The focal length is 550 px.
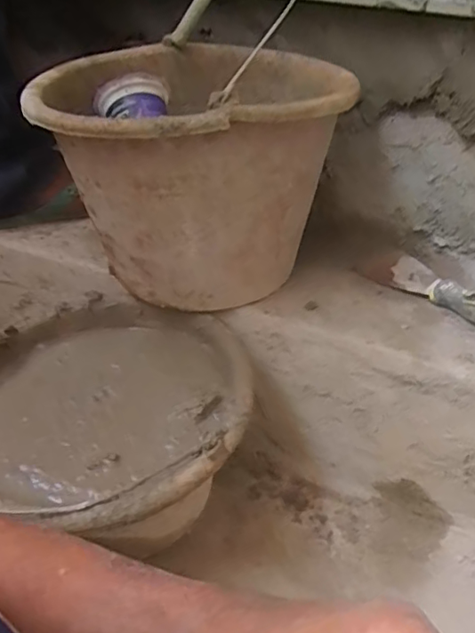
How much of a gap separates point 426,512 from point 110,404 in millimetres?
323

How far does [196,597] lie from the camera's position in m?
0.272

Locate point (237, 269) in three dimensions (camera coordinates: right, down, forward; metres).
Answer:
(0.000, -0.043, 0.507)

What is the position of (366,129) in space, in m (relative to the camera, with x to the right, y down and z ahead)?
(0.138, -0.199, 0.583)

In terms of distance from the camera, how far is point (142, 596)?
277 millimetres

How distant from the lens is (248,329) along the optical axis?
0.541 m

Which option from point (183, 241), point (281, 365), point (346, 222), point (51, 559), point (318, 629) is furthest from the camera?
point (346, 222)

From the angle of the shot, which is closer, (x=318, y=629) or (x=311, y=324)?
(x=318, y=629)

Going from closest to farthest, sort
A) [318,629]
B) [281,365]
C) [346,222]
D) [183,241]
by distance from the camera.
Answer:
1. [318,629]
2. [183,241]
3. [281,365]
4. [346,222]

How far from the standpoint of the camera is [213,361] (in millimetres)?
513

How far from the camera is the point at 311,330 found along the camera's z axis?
1.698 ft

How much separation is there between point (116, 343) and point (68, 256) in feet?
0.466

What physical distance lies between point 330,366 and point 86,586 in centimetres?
30.1

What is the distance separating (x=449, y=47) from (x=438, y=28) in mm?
19

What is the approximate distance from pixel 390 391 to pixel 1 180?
0.513 meters

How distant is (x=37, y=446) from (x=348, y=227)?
42.3 cm

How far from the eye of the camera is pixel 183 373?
513mm

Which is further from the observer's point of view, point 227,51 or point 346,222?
point 346,222

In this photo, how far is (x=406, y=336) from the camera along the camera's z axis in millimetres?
497

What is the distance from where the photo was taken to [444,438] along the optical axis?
0.491 m

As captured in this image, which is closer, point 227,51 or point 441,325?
point 441,325

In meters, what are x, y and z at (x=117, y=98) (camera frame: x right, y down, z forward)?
(-0.104, -0.191, 0.479)

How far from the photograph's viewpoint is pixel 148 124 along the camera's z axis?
14.99 inches
